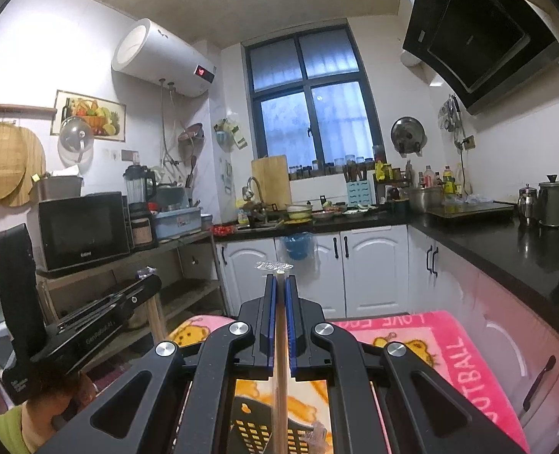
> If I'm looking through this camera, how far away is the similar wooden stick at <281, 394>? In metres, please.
approx. 0.102 metres
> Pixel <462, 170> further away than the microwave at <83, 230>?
yes
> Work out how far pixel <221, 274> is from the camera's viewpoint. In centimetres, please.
approx. 160.2 centimetres
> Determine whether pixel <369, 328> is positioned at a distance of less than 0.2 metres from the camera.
no
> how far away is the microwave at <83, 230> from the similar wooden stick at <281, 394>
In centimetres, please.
approx. 93.6 centimetres
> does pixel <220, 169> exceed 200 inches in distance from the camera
no
